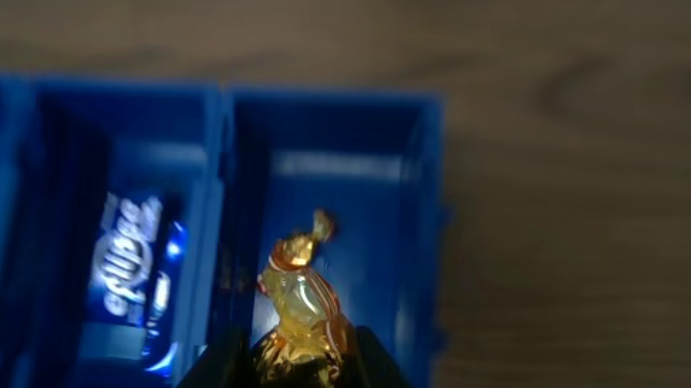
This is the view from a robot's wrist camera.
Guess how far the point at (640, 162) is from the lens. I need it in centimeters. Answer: About 28.4 cm from the camera.
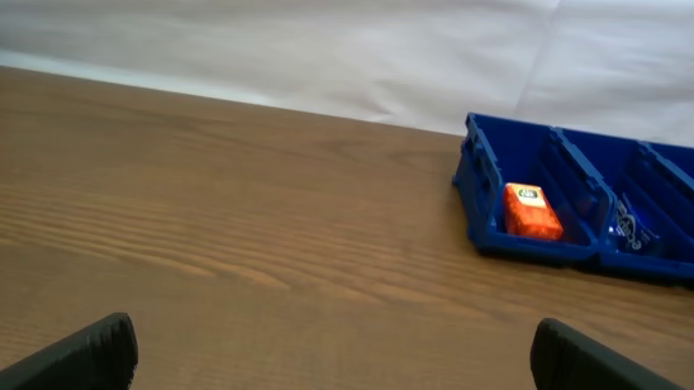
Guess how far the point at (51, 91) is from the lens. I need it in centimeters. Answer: About 55.2 cm from the camera.
